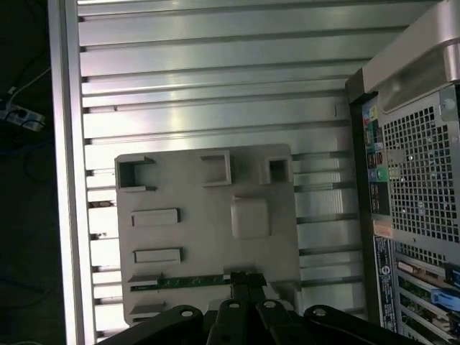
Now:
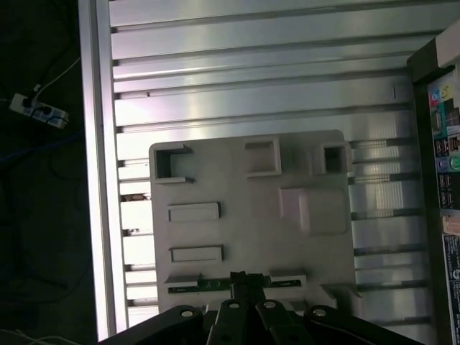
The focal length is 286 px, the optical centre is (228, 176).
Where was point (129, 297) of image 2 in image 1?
[96, 296]
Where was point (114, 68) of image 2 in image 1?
[83, 85]
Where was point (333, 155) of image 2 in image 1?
[280, 167]
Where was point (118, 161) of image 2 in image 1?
[86, 171]
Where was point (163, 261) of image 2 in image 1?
[127, 262]
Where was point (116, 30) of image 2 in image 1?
[85, 49]
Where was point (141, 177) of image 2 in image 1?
[108, 185]
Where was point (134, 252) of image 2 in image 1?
[101, 255]
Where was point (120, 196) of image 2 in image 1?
[88, 203]
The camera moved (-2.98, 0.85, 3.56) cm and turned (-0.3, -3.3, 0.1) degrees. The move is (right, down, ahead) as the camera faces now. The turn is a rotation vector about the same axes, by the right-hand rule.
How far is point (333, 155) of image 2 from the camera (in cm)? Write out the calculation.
In image 1: (280, 167)
Lens distortion: small
Without the rotation = (280, 167) rotated by (0.3, 3.3, -0.1) degrees = (297, 165)
Disparity in x = 297 - 333 = -36 px
Pixels from centre = 297 - 228 = 69 px
Depth = (focal length · move right - pixels from centre · move ahead) / disparity = (286 · (-2.98) - 69 · 3.56) / (-36) = (-852.28 - 245.64) / (-36) = -1097.92 / (-36) = 30.5 cm
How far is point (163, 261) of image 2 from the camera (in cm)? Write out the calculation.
In image 1: (127, 262)
Lens distortion: small
Without the rotation = (127, 262) rotated by (0.3, 3.3, -0.1) degrees = (145, 259)
Disparity in x = 145 - 163 = -18 px
Pixels from centre = 145 - 228 = -83 px
Depth = (focal length · move right - pixels from centre · move ahead) / disparity = (286 · (-2.98) - (-83) · 3.56) / (-18) = (-852.28 - (-295.48)) / (-18) = -556.8 / (-18) = 30.9 cm
